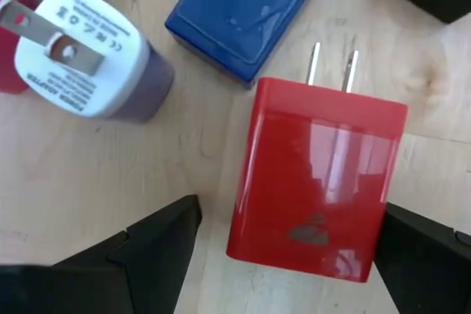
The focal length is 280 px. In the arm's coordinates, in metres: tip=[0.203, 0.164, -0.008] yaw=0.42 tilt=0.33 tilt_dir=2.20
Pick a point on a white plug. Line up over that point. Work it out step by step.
White plug: at (87, 57)
Spot straight below the gripper: (276, 205)
Error right in the image ≈ -0.052 m
Error up in the image ≈ 0.046 m
Image right, in the arm's axes = (cos(yaw), sin(yaw)) = (cos(0.42), sin(0.42)) = (0.913, 0.408)
Image up, in the arm's axes = (-sin(yaw), cos(yaw)) = (-0.408, 0.913)
Move = error right * image right + error up * image up = -0.052 * (0.913, 0.408) + 0.046 * (-0.408, 0.913) = (-0.066, 0.021) m
Target = tip + move = (0.203, 0.164) + (-0.066, 0.021) = (0.137, 0.185) m
Length of the move = sqrt((-0.066)^2 + 0.021^2) = 0.069 m
Lined up to begin with (within 0.02 m)? 0.069 >= 0.02, so no
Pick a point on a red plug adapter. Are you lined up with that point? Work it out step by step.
Red plug adapter: at (319, 174)
Spot straight below the gripper: (276, 205)
Error right in the image ≈ 0.012 m
Error up in the image ≈ 0.014 m
Image right, in the arm's axes = (cos(yaw), sin(yaw)) = (cos(0.42), sin(0.42)) = (0.913, 0.408)
Image up, in the arm's axes = (-sin(yaw), cos(yaw)) = (-0.408, 0.913)
Move = error right * image right + error up * image up = 0.012 * (0.913, 0.408) + 0.014 * (-0.408, 0.913) = (0.005, 0.018) m
Target = tip + move = (0.203, 0.164) + (0.005, 0.018) = (0.208, 0.182) m
Length of the move = sqrt(0.005^2 + 0.018^2) = 0.019 m
Lined up (within 0.02 m)? 0.019 < 0.02, so yes
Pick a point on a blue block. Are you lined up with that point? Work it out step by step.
Blue block: at (235, 31)
Spot straight below the gripper: (276, 205)
Error right in the image ≈ -0.015 m
Error up in the image ≈ 0.060 m
Image right, in the arm's axes = (cos(yaw), sin(yaw)) = (cos(0.42), sin(0.42)) = (0.913, 0.408)
Image up, in the arm's axes = (-sin(yaw), cos(yaw)) = (-0.408, 0.913)
Move = error right * image right + error up * image up = -0.015 * (0.913, 0.408) + 0.060 * (-0.408, 0.913) = (-0.038, 0.049) m
Target = tip + move = (0.203, 0.164) + (-0.038, 0.049) = (0.165, 0.213) m
Length of the move = sqrt((-0.038)^2 + 0.049^2) = 0.062 m
Lined up (within 0.02 m)? 0.062 >= 0.02, so no
